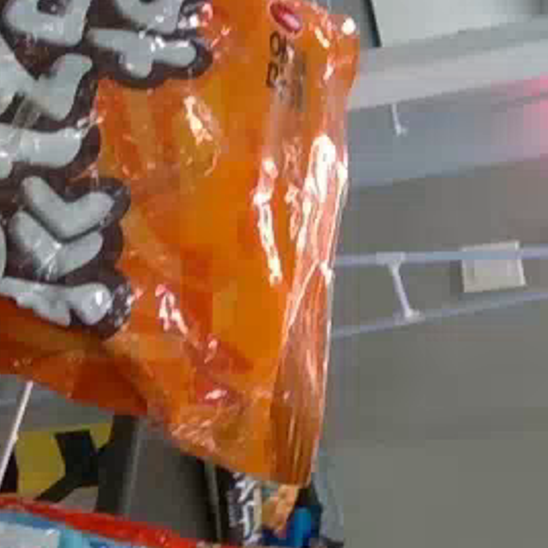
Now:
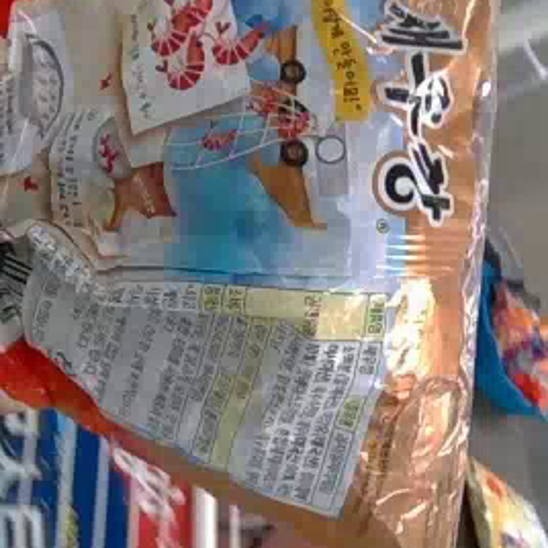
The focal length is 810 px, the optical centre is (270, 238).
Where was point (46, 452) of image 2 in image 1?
out of view
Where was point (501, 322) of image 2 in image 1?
out of view
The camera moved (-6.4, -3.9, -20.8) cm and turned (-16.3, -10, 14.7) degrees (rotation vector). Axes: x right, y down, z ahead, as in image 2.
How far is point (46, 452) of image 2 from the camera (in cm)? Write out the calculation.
Same point in image 1: out of view, so can't triangulate
Depth ≈ 40.5 cm
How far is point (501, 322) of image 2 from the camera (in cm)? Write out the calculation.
Same point in image 1: out of view, so can't triangulate
Depth ≈ 143.9 cm
